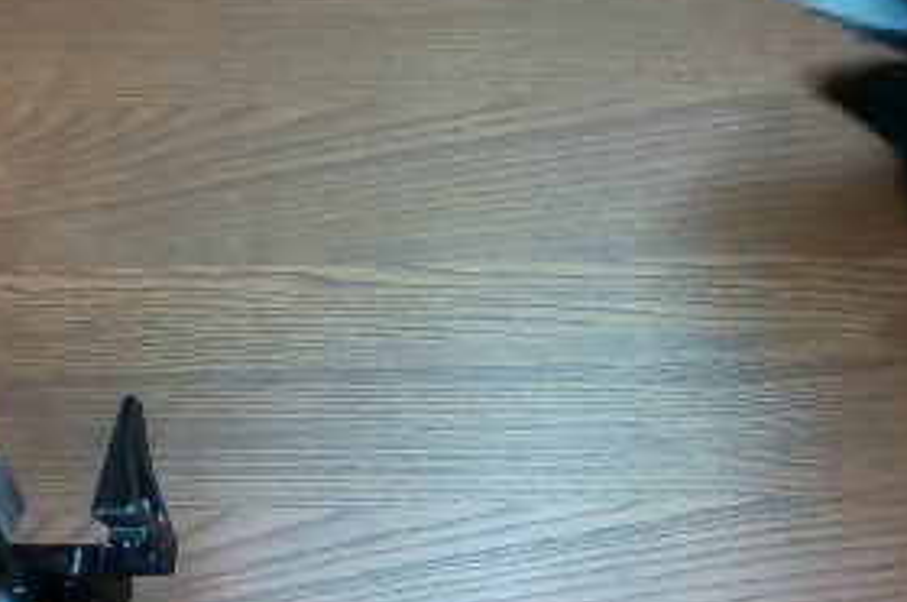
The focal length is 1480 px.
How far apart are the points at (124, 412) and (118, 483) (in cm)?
4.8
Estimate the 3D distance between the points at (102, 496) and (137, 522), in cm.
2.1
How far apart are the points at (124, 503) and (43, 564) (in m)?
0.046
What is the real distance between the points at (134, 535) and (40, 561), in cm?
4.5
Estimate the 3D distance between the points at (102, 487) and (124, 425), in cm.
4.0
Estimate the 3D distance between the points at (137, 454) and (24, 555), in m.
0.079
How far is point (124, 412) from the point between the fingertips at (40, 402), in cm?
5.4
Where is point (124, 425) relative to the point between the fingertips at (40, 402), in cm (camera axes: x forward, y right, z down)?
-3.2, 5.0, 0.9
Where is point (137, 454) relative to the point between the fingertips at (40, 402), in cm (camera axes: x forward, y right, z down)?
-1.6, 5.3, 2.5
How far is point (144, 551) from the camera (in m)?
0.712
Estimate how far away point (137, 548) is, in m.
0.708
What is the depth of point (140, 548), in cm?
70.8
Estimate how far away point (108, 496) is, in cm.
69.1
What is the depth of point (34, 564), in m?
0.681
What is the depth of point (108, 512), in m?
0.685
